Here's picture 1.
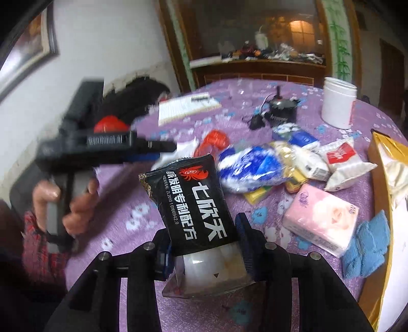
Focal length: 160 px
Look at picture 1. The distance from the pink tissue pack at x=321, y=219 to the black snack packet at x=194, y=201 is 117 millimetres.
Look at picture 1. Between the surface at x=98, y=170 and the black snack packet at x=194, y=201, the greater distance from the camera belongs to the surface at x=98, y=170.
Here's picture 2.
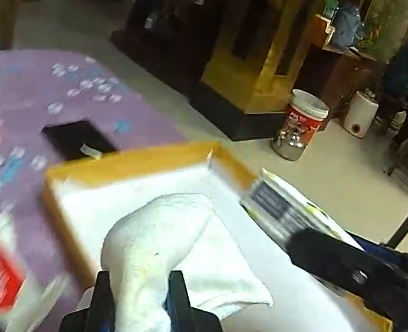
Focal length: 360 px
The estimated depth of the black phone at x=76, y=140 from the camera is 454 millimetres.
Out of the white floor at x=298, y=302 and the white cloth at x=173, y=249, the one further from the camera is the white floor.
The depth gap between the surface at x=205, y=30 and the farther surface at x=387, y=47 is 544 millimetres.
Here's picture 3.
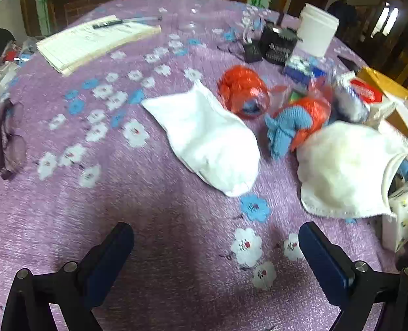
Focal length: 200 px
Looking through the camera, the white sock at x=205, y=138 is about 141 millimetres away.
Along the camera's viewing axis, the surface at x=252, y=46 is 250 millimetres out.
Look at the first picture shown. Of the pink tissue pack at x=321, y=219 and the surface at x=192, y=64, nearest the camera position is the pink tissue pack at x=321, y=219.
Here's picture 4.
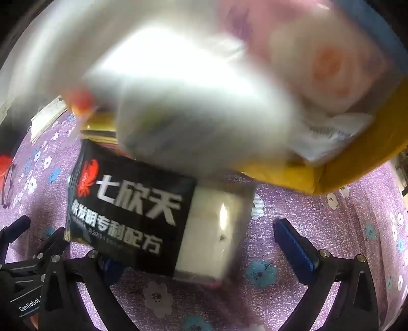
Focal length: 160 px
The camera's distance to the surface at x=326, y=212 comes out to 114 millimetres.
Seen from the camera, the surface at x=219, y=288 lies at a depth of 85 millimetres.
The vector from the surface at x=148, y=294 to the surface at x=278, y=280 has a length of 92 millimetres.
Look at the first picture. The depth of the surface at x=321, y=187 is 165 millimetres.
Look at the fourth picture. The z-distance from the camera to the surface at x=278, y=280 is 86 millimetres.
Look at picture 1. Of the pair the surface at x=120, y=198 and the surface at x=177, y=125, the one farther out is the surface at x=177, y=125.
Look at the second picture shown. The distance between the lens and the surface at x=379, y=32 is 3258 millimetres.
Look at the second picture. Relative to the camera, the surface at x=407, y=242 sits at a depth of 2094 millimetres.
